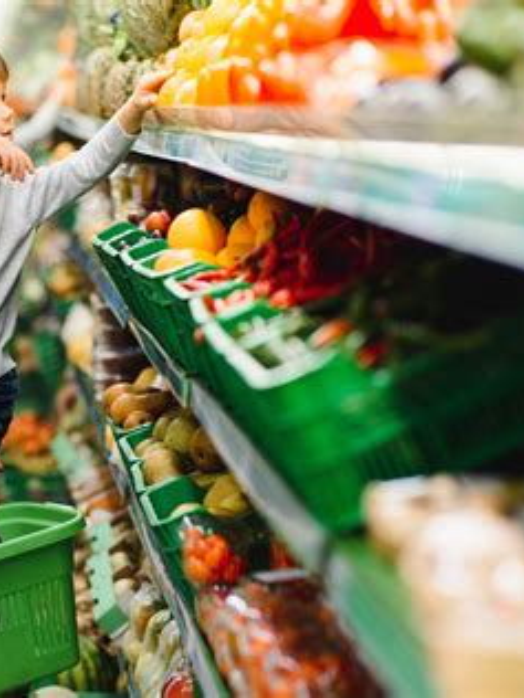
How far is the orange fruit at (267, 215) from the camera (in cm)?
292.4
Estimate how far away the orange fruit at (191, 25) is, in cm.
351.8
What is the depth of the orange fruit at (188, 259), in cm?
297.1
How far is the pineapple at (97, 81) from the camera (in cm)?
497.7
